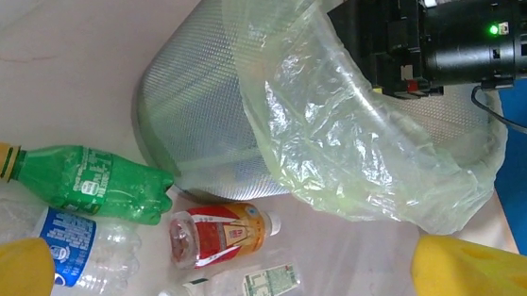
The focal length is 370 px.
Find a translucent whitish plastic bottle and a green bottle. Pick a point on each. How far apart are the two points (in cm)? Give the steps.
Translucent whitish plastic bottle: at (93, 253), depth: about 30.1 cm
Green bottle: at (80, 179), depth: about 31.2 cm
Difference across the image: about 6.0 cm
Depth difference = 31.2 - 30.1 = 1.1 cm
Straight-line distance = sqrt(difference across the image^2 + depth difference^2) = sqrt(6.0^2 + 1.1^2) = 6.1 cm
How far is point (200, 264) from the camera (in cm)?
35.9
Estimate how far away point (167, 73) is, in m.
0.36
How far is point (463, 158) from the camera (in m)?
0.26
